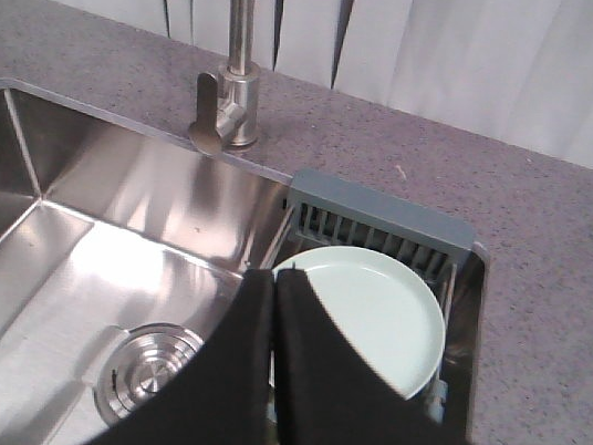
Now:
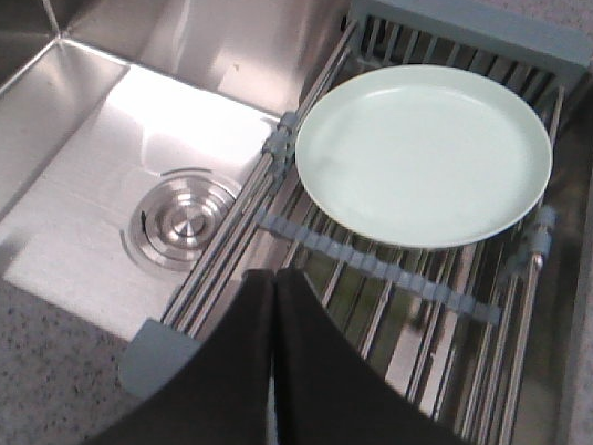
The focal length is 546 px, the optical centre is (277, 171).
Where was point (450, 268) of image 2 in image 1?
hidden
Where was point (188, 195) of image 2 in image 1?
[155, 351]
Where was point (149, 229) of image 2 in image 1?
[119, 387]
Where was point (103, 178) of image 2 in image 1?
[76, 335]
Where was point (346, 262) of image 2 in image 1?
hidden
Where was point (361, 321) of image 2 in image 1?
out of view
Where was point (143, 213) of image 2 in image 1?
[113, 371]
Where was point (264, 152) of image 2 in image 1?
hidden
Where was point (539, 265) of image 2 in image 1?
hidden
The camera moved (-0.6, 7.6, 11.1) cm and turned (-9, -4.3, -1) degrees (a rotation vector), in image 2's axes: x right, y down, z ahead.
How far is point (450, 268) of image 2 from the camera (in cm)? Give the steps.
In image 1: hidden, so can't triangulate
Depth ≈ 39.1 cm
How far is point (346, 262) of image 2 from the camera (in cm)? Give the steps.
In image 1: hidden, so can't triangulate
Depth ≈ 39.1 cm
